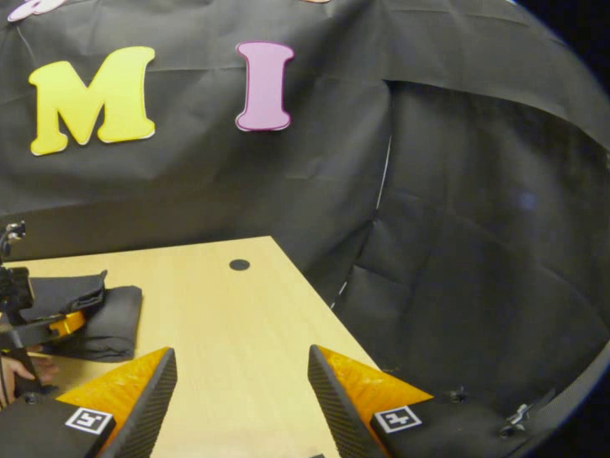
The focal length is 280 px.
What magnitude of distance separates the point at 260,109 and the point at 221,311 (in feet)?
1.963

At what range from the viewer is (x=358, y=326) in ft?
3.729

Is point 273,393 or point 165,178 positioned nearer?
point 273,393

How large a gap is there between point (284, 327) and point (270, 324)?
0.095 ft

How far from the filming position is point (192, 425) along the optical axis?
25.1cm

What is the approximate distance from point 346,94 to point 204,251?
71.4 cm

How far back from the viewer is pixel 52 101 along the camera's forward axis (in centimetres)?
37.8

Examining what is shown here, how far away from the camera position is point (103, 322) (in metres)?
0.379

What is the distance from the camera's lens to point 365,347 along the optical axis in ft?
3.684

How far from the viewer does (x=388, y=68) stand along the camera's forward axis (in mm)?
738

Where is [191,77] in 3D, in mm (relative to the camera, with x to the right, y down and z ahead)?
(-261, -455, 550)

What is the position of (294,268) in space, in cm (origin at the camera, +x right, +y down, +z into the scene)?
(-2.4, 11.8, 70.0)

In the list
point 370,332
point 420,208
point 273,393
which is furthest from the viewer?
point 370,332

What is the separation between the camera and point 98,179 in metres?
0.529

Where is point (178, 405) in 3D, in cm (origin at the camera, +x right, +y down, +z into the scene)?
(-16.4, 29.1, 27.9)

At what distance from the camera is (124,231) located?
0.634 m

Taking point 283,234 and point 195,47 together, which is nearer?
point 195,47

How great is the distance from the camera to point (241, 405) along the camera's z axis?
0.304 meters

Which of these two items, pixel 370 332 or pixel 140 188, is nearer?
pixel 140 188

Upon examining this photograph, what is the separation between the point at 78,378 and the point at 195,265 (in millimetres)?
441

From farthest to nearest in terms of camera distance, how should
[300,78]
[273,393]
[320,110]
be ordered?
[320,110]
[300,78]
[273,393]

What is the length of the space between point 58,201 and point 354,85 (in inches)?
38.31

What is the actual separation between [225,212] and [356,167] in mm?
465
